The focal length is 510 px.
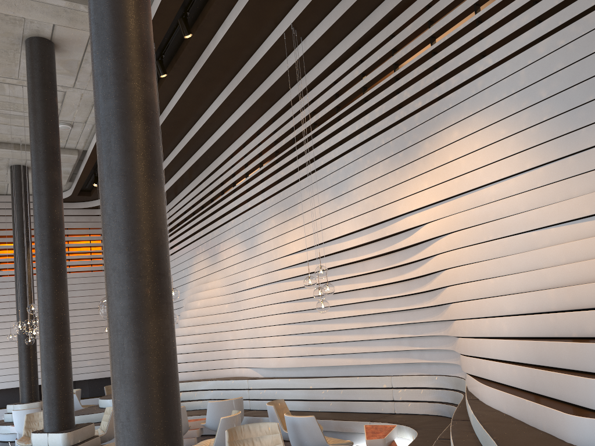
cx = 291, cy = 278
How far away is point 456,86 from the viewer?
5197 mm

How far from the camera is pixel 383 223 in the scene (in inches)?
246

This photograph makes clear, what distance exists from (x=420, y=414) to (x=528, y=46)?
4.60 meters

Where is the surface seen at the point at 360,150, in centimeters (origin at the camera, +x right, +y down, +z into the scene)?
(88, -163, 652)

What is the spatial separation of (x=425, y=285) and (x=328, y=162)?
2335 mm

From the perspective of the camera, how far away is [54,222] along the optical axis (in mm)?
6784

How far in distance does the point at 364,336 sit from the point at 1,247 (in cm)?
1125

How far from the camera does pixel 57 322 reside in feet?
21.8

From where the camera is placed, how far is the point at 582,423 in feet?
8.81

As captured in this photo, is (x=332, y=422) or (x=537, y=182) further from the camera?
(x=332, y=422)

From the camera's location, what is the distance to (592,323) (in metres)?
3.23

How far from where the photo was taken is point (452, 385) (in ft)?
21.2

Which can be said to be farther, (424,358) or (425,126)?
(424,358)

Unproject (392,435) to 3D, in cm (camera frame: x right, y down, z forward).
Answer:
(121, 189, 616)

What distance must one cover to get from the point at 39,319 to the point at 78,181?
23.8 feet

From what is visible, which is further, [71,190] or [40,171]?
[71,190]

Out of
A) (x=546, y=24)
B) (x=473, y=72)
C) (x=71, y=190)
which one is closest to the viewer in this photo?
(x=546, y=24)

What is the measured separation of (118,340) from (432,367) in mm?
4992

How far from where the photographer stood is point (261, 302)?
29.4 ft

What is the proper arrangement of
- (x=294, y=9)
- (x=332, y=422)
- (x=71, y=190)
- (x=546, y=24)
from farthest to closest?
(x=71, y=190)
(x=332, y=422)
(x=294, y=9)
(x=546, y=24)

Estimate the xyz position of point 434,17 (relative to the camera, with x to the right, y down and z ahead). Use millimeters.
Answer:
(1543, -2813, 5513)

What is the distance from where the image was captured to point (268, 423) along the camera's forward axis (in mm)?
5312

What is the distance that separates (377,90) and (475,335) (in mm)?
3276
